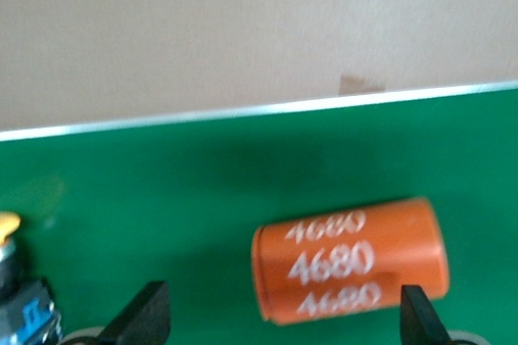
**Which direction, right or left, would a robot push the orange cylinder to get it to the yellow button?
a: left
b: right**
a

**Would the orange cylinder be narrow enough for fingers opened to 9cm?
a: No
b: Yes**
b

